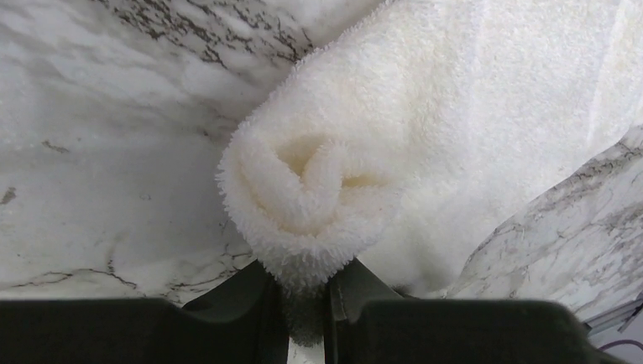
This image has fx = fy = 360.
Q1. Give the depth of pixel (117, 242) relative to the camera.
A1. approximately 125 millimeters

Q2. From where the camera stands, is pixel (494, 164) or pixel (564, 284) closer?
A2. pixel (494, 164)

Q3. Along the viewing direction, how far away is pixel (159, 63)?
A3. approximately 103 millimeters

Q4. What's the range from the camera to pixel (40, 143)?
A4. approximately 100 millimeters

Q5. Checking: how far is pixel (195, 102) from my camera right now?
A5. approximately 113 millimeters

Q6. From this vantage point, how far off is pixel (258, 245)?
A6. approximately 98 millimeters

Q7. Not the pixel distance, the real one: how far is pixel (159, 63) from pixel (40, 143)?
A7. approximately 39 millimeters

